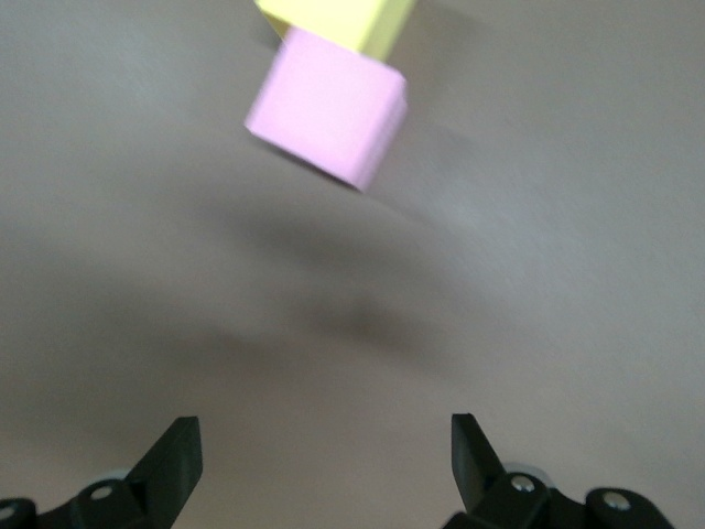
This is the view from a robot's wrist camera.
How much further along its pointing direction must the tool tip go to reach the level of the yellow cube at (366, 27)? Use cm. Tell me briefly. 7.1 centimeters ahead.
need to line the fingers up with the yellow cube at (366, 27), which way, left or right? Answer in a sentence. I'm going with right.
Hey, is the pink matte foam cube at (328, 107) within 30 centimeters of your fingertips right now? yep
in gripper-cam coordinates, is the yellow cube at (366, 27) an up move or a down move? Answer in a sentence. Go up.
